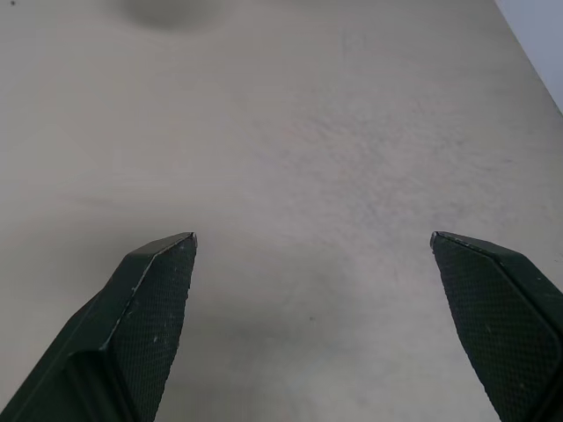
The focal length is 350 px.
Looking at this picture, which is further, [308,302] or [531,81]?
[531,81]

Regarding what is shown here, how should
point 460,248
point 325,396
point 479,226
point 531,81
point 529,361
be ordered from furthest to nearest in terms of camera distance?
point 531,81
point 479,226
point 325,396
point 460,248
point 529,361

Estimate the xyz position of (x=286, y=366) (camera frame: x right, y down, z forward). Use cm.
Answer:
(0.2, 6.4, 14.3)

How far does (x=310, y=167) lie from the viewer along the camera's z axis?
216 millimetres

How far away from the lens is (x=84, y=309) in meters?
0.064

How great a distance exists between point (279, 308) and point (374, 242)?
6.3cm

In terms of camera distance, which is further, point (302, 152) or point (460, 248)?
point (302, 152)

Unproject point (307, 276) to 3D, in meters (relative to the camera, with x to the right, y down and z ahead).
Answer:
(0.013, 0.032, 0.171)

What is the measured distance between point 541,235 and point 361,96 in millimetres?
149

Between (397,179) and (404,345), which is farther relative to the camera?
(397,179)

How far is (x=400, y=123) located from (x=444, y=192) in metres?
0.064

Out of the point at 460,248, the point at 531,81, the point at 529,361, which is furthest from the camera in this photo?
the point at 531,81

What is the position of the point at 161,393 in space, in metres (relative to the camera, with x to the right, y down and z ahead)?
(-0.026, 0.040, 0.075)

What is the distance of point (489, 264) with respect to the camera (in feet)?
0.248

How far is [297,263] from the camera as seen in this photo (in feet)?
0.574

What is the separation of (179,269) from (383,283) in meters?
0.112

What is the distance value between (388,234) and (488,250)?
109mm

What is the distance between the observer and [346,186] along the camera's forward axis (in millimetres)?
208

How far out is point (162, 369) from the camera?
0.075 metres

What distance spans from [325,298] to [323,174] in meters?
0.081

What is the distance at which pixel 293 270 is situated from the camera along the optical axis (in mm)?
172

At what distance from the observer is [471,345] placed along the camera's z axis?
0.083m

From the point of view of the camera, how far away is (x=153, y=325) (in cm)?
7.2
